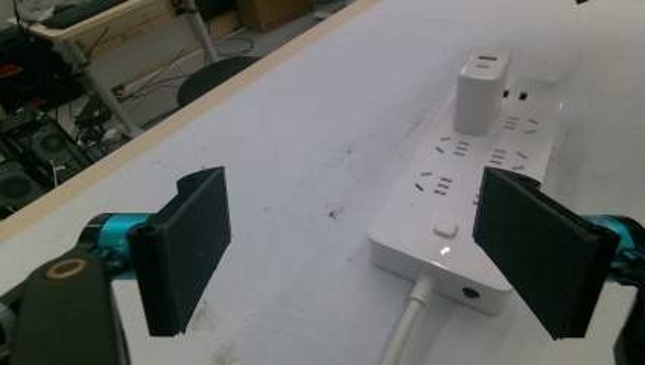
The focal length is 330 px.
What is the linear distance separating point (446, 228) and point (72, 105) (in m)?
2.608

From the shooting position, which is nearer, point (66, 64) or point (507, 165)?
point (507, 165)

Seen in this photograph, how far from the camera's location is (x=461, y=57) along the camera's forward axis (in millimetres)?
403

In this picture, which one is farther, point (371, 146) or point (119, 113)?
point (119, 113)

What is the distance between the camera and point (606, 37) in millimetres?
376

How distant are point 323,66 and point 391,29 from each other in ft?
0.438

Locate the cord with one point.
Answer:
(403, 326)

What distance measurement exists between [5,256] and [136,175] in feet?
0.419

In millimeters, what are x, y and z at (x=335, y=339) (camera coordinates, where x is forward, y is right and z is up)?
(196, 7, -94)

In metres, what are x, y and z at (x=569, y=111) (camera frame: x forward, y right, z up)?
(0.298, 0.225, 0.065)

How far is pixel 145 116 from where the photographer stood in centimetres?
187.1

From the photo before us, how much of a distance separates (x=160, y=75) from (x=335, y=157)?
2352 mm

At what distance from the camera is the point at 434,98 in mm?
352

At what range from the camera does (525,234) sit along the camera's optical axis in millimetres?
81

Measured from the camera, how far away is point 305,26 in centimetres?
246.9

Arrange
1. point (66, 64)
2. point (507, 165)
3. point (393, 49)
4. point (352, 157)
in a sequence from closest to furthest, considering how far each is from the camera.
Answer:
point (507, 165), point (352, 157), point (393, 49), point (66, 64)

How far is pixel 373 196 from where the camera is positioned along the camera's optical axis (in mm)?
270

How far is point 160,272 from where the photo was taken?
0.067 meters
